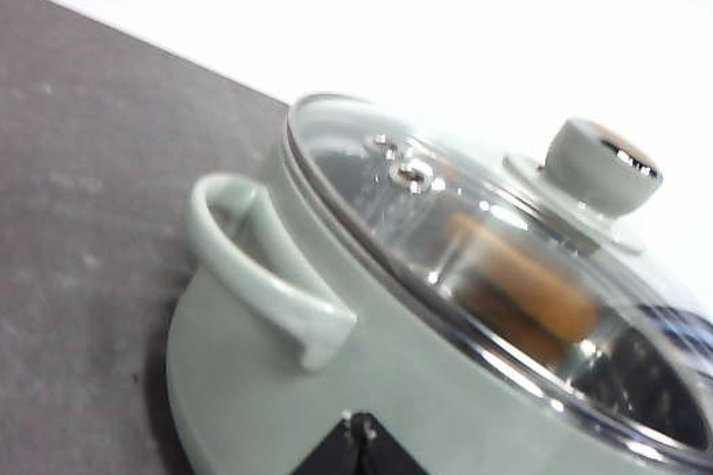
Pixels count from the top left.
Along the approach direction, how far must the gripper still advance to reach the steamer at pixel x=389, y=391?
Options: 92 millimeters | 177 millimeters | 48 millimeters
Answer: 48 millimeters
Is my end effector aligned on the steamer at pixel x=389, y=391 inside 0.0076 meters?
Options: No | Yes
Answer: No
